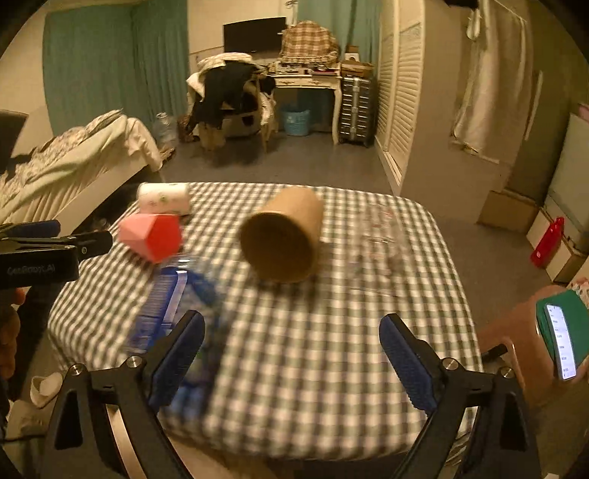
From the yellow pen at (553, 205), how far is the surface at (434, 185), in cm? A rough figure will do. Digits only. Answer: Not in view.
For this image, determine the depth of the brown paper cup. Measure in cm. A rough figure will do. Digits only. Answer: 29
In this picture, how far from the camera is the surface at (426, 195), in cm? A rough figure will do. Digits only. Answer: 119
What's the distance from my viewpoint to the surface at (354, 281), in cm? A rough figure will do. Digits only. Answer: 26
The blue bottle is how far from the camera, in cm? A rough figure will do. Digits only. Answer: 16
